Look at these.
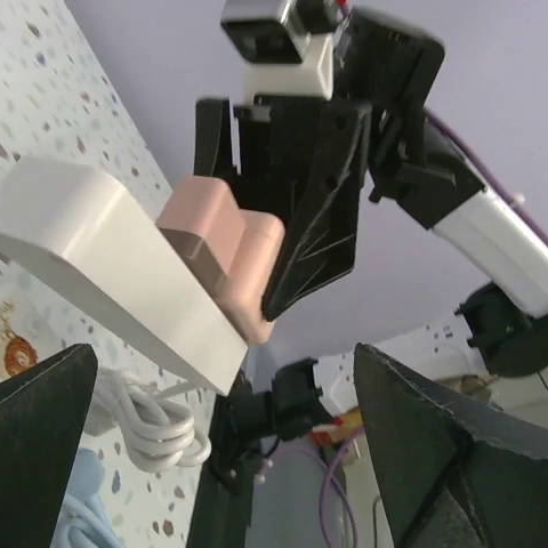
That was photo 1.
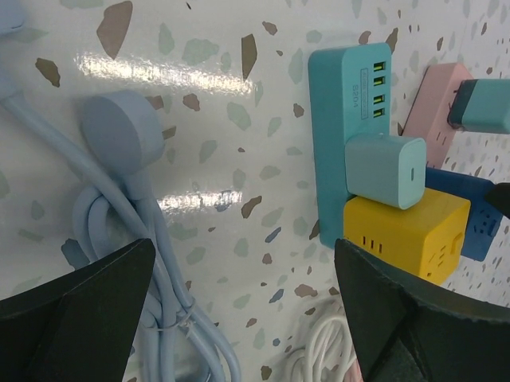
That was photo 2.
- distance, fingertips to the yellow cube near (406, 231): 0.10 m
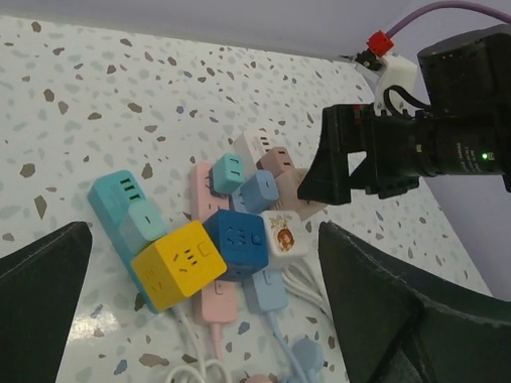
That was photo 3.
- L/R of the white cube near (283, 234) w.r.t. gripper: right
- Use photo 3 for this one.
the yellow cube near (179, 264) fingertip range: 0.22 m
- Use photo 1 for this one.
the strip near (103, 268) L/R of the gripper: left
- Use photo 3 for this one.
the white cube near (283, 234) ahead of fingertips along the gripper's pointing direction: 0.16 m
